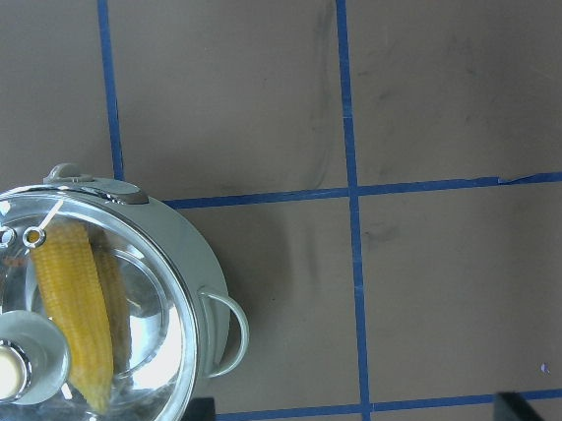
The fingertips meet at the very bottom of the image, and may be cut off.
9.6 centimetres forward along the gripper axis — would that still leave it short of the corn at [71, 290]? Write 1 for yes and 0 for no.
1
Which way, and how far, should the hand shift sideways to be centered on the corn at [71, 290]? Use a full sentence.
Relative to the jaws, the side-to-side position of the corn at [71, 290] is 22.4 centimetres left.
